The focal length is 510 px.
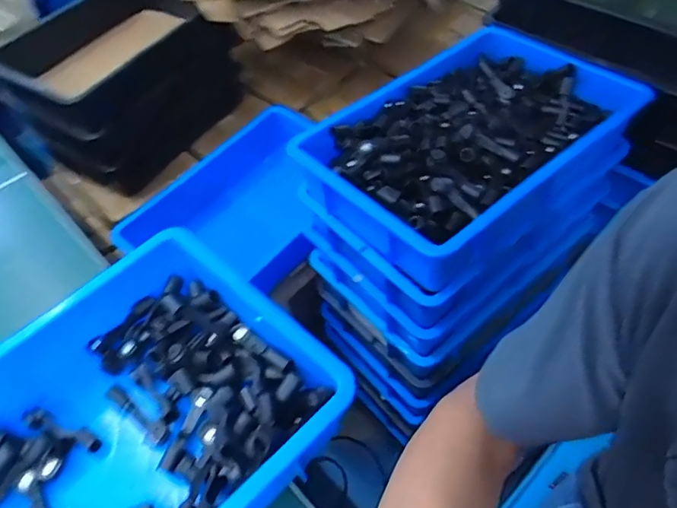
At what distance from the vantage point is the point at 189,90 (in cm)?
126.7

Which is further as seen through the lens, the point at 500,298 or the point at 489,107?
the point at 500,298

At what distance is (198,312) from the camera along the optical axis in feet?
1.70

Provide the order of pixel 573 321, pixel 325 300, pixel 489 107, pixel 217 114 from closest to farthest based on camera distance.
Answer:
1. pixel 573 321
2. pixel 489 107
3. pixel 325 300
4. pixel 217 114

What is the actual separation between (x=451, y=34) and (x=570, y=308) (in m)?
0.93

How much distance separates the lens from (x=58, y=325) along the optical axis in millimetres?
535

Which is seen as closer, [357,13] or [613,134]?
[613,134]

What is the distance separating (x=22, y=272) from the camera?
2.365ft

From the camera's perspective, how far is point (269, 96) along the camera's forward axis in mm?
1303

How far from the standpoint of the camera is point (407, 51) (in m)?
1.14

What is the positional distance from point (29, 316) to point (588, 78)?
2.756 feet

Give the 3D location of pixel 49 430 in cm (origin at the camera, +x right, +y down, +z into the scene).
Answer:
(-27.6, 16.9, 49.1)

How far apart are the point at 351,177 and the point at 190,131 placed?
87.0cm

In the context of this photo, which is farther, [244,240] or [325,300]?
[244,240]

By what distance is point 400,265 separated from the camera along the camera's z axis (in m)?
0.63

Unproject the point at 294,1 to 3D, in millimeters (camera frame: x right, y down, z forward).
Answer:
(-83, -469, 953)

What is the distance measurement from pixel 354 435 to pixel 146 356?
81.7cm

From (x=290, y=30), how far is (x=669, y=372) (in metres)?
0.93

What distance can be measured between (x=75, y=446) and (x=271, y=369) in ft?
0.67

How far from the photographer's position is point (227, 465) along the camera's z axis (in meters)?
0.45

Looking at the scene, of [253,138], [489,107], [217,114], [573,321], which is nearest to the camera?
[573,321]

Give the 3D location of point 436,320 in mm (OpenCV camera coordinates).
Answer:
(127, 87, 666)

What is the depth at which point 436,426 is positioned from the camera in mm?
367
